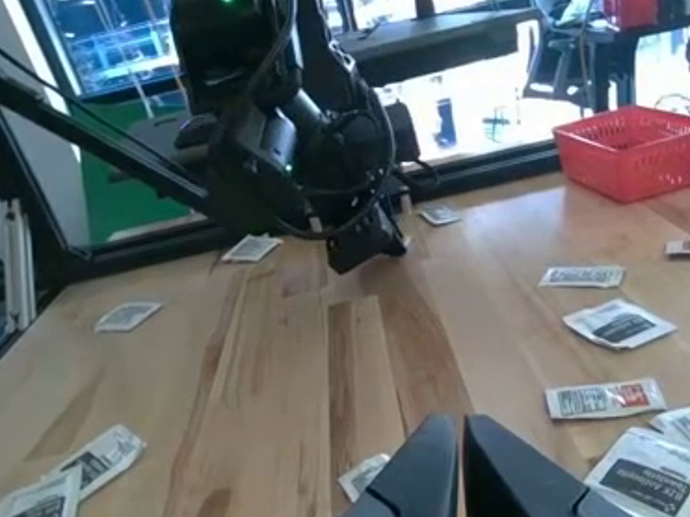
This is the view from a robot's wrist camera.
[request] In the robot's wrist image, does the tool tip move up or down to aim at the dark label at (642, 482)?
Options: down | up
[reply] down
[request] If we only count the gripper's forward direction, how far is the dark label at (642, 482) from the fingertips?
Options: 1.4 in | 3.5 in | 2.2 in | 5.7 in
[reply] 5.7 in
[request] How far do the fingertips need to slide left or right to match up with the dark label at (642, 482)?
Options: 3.9 in to the left | 3.9 in to the right
[reply] 3.9 in to the right
